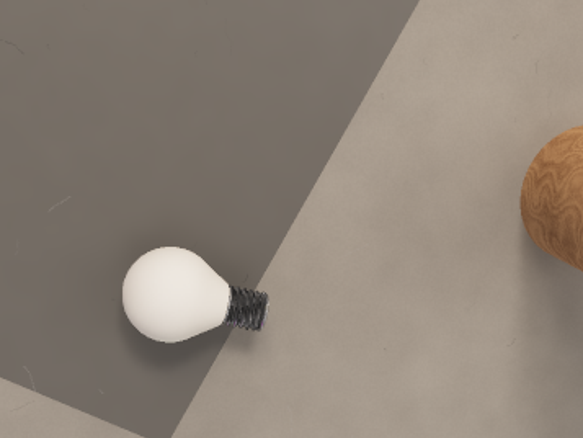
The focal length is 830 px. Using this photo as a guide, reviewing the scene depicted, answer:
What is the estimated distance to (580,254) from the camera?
23.4cm

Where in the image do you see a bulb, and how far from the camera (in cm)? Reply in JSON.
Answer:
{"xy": [186, 298], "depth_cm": 22.0}

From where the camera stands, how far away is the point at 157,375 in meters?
0.251

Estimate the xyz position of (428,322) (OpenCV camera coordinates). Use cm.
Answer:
(4.4, 3.3, 26.7)

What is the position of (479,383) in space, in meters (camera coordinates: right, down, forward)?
(0.062, 0.055, 0.276)

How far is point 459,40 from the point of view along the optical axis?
248 millimetres

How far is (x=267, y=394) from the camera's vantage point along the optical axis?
261 millimetres

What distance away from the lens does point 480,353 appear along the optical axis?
0.897ft

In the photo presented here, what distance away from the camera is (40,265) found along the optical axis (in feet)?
0.775

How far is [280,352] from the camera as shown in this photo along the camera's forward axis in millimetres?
258

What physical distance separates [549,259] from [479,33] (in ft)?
0.249

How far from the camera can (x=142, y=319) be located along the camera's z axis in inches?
8.73
